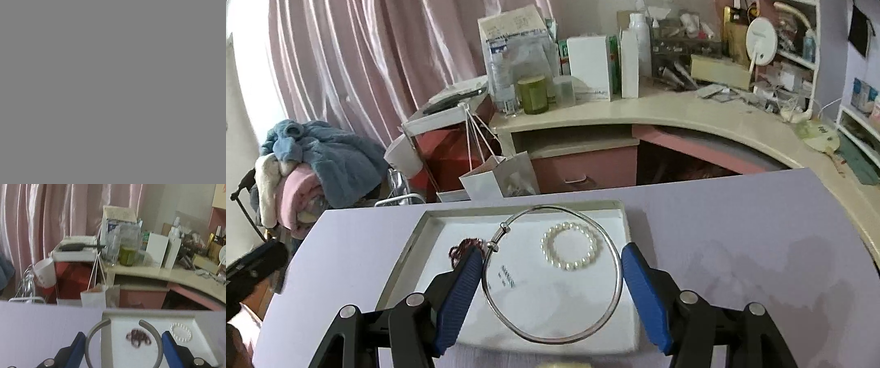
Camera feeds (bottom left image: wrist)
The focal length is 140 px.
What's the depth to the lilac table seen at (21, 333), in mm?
287
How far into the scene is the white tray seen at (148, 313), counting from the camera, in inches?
14.8
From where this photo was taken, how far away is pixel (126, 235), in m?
0.721
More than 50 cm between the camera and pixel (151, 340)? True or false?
false
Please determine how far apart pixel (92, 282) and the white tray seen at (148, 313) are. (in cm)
36.5
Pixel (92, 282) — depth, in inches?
26.6
